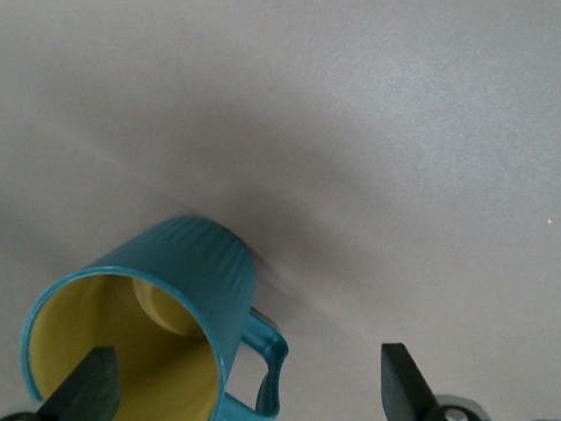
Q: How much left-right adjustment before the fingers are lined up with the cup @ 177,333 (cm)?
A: left: 4.7 centimeters
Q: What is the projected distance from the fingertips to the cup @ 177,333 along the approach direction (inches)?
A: 3.6 inches
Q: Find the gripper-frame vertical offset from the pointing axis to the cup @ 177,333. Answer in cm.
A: down: 3.4 centimeters
